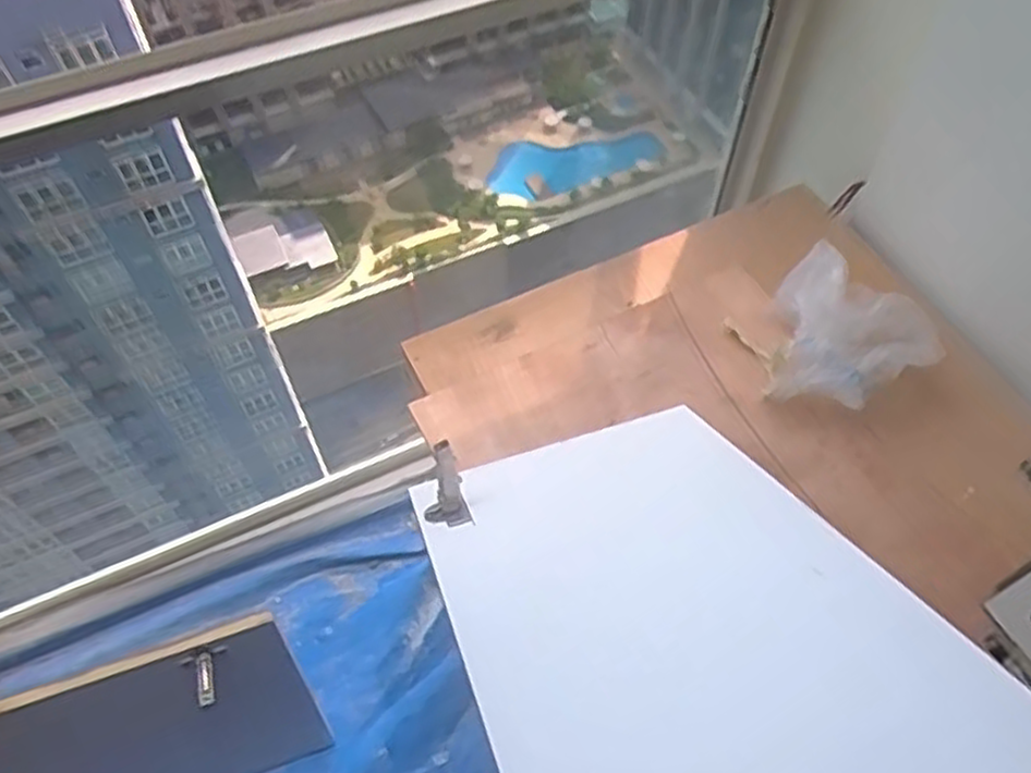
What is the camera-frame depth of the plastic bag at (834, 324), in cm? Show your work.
Edge pixels: (769, 397), (894, 292)
Physical size parallel to the image plane ≈ 18.2 cm
Size in pixels = √((894 - 769)² + (397 - 292)²) = 163 px
Focal length ≈ 820 px
Distance from the camera = focal length × physical size / size in pixels = 820 × 18.2 / 163 = 91.6 cm
